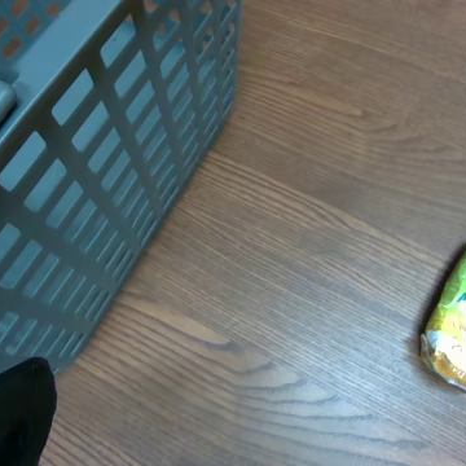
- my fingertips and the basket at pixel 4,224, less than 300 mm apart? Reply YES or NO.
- YES.
